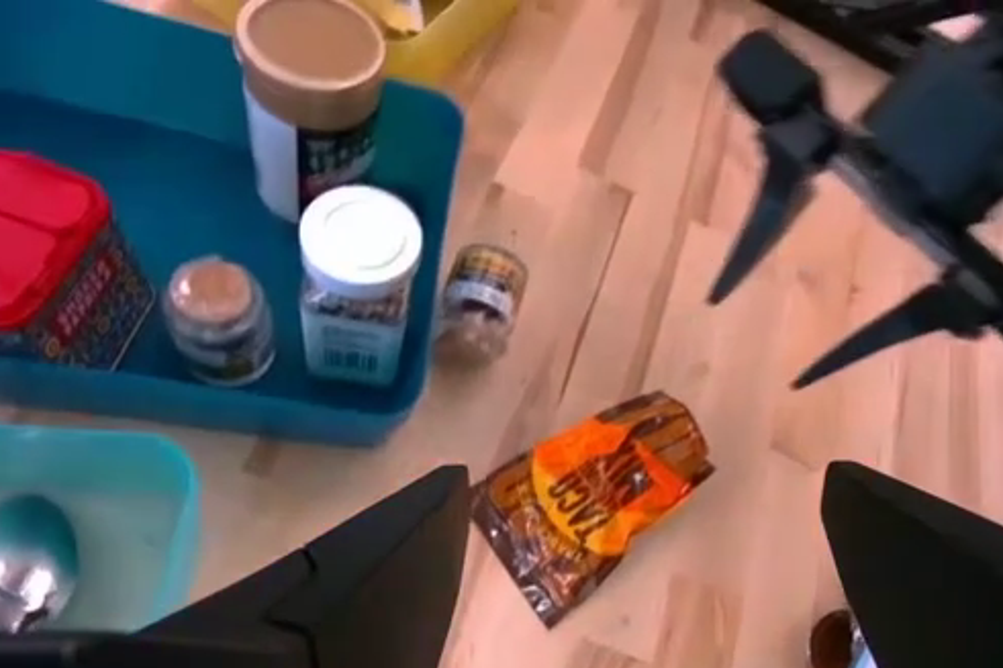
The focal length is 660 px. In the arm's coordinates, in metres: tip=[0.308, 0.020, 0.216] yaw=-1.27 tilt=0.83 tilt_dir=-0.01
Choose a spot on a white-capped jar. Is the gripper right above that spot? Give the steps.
White-capped jar: at (356, 276)
Spot straight below the gripper: (454, 611)
Offset right in the image ≈ -0.059 m
Offset up in the image ≈ 0.106 m
Image right, in the arm's axes = (cos(yaw), sin(yaw)) = (cos(-1.27), sin(-1.27)) = (0.296, -0.955)
Image up, in the arm's axes = (-sin(yaw), cos(yaw)) = (0.955, 0.296)
Move = offset right × image right + offset up × image up = -0.059 × (0.296, -0.955) + 0.106 × (0.955, 0.296) = (0.084, 0.088) m
Target = tip + move = (0.308, 0.020) + (0.084, 0.088) = (0.392, 0.108) m
Distance to move = √(0.084² + 0.088²) = 0.122 m
Lined up (within 0.02 m)? 0.122 ≥ 0.02, so no
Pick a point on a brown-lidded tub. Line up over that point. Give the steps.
Brown-lidded tub: at (307, 74)
Spot straight below the gripper: (454, 611)
Offset right in the image ≈ -0.091 m
Offset up in the image ≈ 0.197 m
Image right, in the arm's axes = (cos(yaw), sin(yaw)) = (cos(-1.27), sin(-1.27)) = (0.296, -0.955)
Image up, in the arm's axes = (-sin(yaw), cos(yaw)) = (0.955, 0.296)
Move = offset right × image right + offset up × image up = -0.091 × (0.296, -0.955) + 0.197 × (0.955, 0.296) = (0.161, 0.145) m
Target = tip + move = (0.308, 0.020) + (0.161, 0.145) = (0.469, 0.165) m
Distance to move = √(0.161² + 0.145²) = 0.217 m
Already lined up (within 0.02 m)? 0.217 ≥ 0.02, so no
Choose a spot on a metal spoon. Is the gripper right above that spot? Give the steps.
Metal spoon: at (13, 562)
Spot straight below the gripper: (454, 611)
Offset right in the image ≈ -0.174 m
Offset up in the image ≈ 0.012 m
Image right, in the arm's axes = (cos(yaw), sin(yaw)) = (cos(-1.27), sin(-1.27)) = (0.296, -0.955)
Image up, in the arm's axes = (-sin(yaw), cos(yaw)) = (0.955, 0.296)
Move = offset right × image right + offset up × image up = -0.174 × (0.296, -0.955) + 0.012 × (0.955, 0.296) = (-0.040, 0.170) m
Target = tip + move = (0.308, 0.020) + (-0.040, 0.170) = (0.268, 0.190) m
Distance to move = √((-0.040)² + 0.170²) = 0.175 m
Lined up (within 0.02 m)? 0.175 ≥ 0.02, so no
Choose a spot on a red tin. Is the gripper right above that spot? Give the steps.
Red tin: at (21, 258)
Spot straight below the gripper: (454, 611)
Offset right in the image ≈ -0.172 m
Offset up in the image ≈ 0.106 m
Image right, in the arm's axes = (cos(yaw), sin(yaw)) = (cos(-1.27), sin(-1.27)) = (0.296, -0.955)
Image up, in the arm's axes = (-sin(yaw), cos(yaw)) = (0.955, 0.296)
Move = offset right × image right + offset up × image up = -0.172 × (0.296, -0.955) + 0.106 × (0.955, 0.296) = (0.050, 0.196) m
Target = tip + move = (0.308, 0.020) + (0.050, 0.196) = (0.358, 0.216) m
Distance to move = √(0.050² + 0.196²) = 0.202 m
Lined up (within 0.02 m)? 0.202 ≥ 0.02, so no
